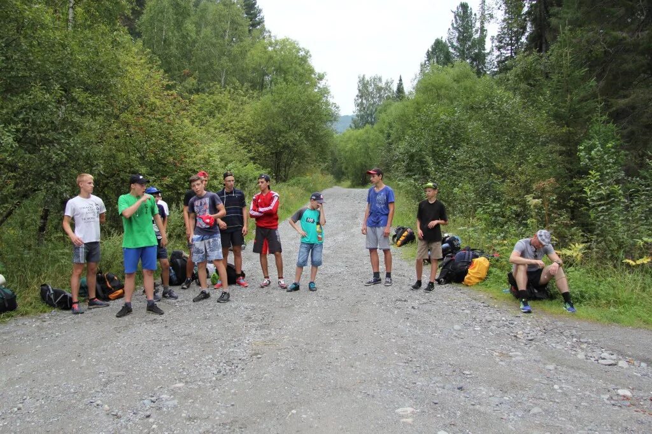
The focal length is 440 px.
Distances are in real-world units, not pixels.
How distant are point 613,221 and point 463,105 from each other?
17094 millimetres

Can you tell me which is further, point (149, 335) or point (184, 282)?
point (184, 282)

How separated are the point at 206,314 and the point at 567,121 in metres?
9.07

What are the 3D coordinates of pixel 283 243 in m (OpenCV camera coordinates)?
(-1.27, 0.79, 13.02)

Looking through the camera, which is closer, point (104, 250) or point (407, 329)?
point (407, 329)

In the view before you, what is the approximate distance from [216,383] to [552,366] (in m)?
3.50

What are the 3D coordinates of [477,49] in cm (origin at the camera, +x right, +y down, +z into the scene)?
(1789, -1985, 5147)

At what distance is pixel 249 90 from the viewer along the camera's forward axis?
3750 centimetres

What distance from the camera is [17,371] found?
4367 millimetres

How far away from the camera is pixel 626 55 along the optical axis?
14.1 metres

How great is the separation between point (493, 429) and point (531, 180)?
7898 millimetres

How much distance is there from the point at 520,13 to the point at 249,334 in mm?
21308

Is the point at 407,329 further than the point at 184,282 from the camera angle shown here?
No

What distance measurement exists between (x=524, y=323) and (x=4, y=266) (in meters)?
8.10

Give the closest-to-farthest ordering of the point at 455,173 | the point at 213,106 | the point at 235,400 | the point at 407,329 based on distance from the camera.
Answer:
the point at 235,400 < the point at 407,329 < the point at 455,173 < the point at 213,106

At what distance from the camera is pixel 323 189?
3938 cm

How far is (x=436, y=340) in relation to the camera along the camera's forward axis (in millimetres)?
5328

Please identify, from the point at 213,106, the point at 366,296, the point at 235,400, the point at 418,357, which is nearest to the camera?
the point at 235,400

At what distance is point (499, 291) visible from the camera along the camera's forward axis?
24.9ft

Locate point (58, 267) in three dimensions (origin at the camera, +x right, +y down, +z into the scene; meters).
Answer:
(-4.58, 0.87, 7.44)

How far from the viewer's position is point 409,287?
7891 millimetres

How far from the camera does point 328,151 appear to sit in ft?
113

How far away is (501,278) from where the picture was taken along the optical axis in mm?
8008
